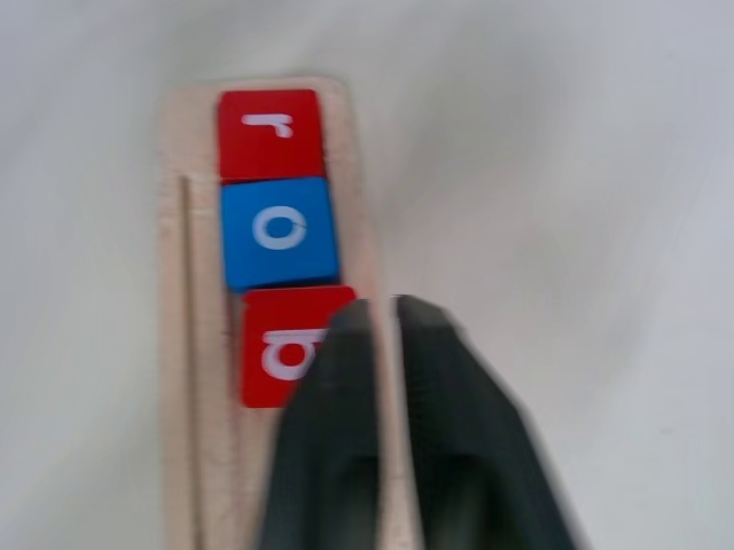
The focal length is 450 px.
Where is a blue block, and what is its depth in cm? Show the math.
Pixel: (279, 237)
Edges: (223, 239), (333, 228)
Size in the image = √((333 - 223)² + (239 - 228)²) = 111 px
Real size ≈ 3.1 cm
Depth = focal length · real size / size in the image = 450 · 3.1 / 111 = 12.6 cm
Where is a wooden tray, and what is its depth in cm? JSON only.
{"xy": [218, 441], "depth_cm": 11.6}
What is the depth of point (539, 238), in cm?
14.2
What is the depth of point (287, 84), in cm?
15.3
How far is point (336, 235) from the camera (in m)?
0.131
